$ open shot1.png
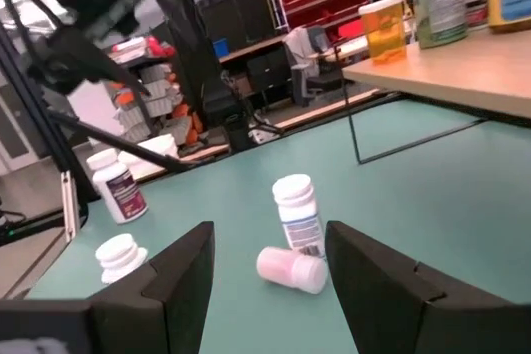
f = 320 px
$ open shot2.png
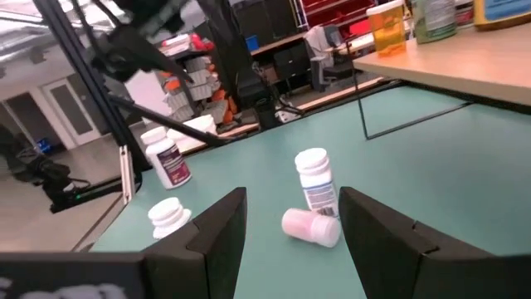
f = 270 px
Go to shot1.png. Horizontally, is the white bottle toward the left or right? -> left
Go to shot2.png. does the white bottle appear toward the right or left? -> left
